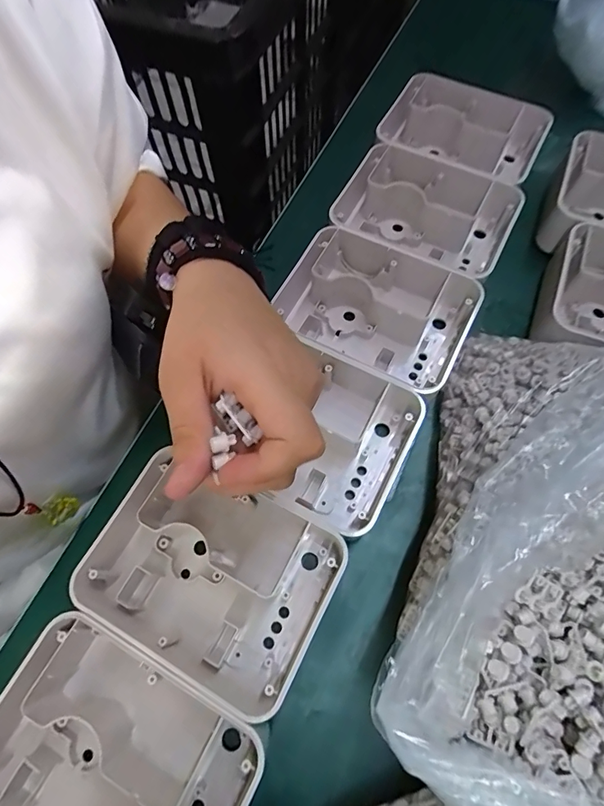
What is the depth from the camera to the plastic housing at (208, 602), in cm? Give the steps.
Edges: (101, 530), (310, 642)
Physical size across the view ≈ 13.7 cm
Apparent size = √((310 − 101)² + (642 − 530)²) = 237 px
Focal length ≈ 430 px
Distance = focal length × physical size ÷ apparent size = 430 × 13.7 ÷ 237 = 24.9 cm
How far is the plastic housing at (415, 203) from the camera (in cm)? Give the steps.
Edges: (350, 179), (508, 239)
Physical size across the view ≈ 13.2 cm
Apparent size = √((508 − 350)² + (239 − 179)²) = 169 px
Distance = focal length × physical size ÷ apparent size = 430 × 13.2 ÷ 169 = 33.6 cm
